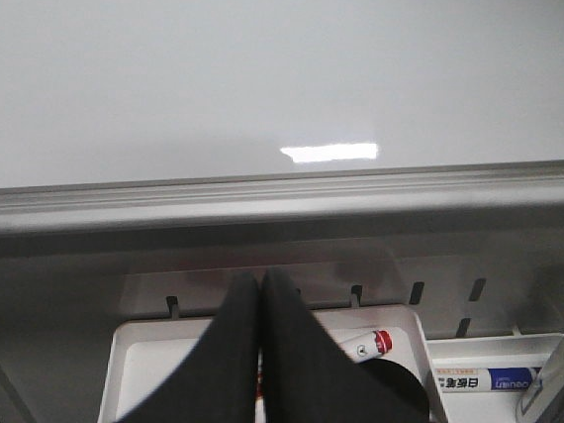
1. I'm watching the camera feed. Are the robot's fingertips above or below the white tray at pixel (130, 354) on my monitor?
Above.
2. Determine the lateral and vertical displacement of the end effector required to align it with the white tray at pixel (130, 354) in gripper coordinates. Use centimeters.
8.4 centimeters left, 14.8 centimeters down.
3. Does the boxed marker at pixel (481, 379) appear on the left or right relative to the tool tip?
Right.
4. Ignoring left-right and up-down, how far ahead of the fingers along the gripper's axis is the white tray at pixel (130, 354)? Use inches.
6.2 inches.
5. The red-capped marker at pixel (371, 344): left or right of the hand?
Right.
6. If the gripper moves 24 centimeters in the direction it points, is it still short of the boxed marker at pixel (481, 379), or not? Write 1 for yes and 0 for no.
0
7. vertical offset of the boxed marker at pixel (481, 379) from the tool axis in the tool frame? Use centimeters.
17.7 centimeters down.
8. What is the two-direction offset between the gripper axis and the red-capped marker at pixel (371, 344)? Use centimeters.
7.2 centimeters right, 14.2 centimeters down.
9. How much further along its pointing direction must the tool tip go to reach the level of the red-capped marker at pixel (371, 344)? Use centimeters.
15.6 centimeters.
